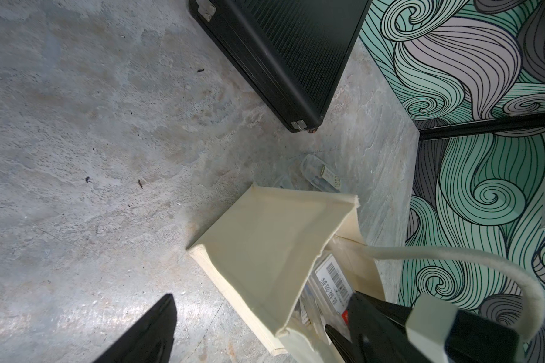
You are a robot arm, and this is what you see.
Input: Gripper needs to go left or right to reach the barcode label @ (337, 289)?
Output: right
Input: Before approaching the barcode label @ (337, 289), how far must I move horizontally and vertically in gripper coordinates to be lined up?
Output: right by 3.2 in, down by 4.2 in
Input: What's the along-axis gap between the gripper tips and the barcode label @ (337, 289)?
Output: 3.4 in
